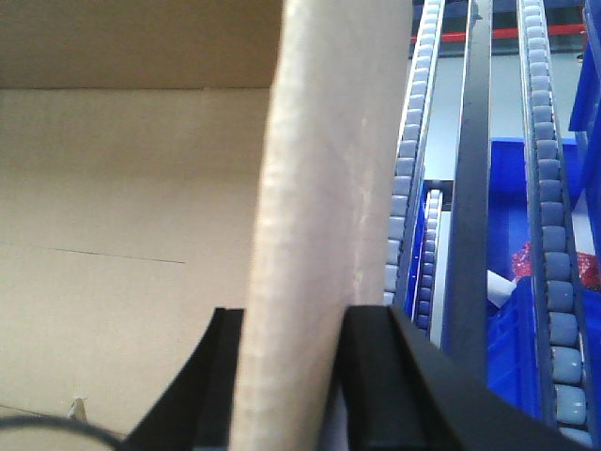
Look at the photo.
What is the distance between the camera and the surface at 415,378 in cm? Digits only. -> 8
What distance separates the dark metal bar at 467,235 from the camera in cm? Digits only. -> 46
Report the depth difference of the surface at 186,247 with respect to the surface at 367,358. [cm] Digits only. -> 25
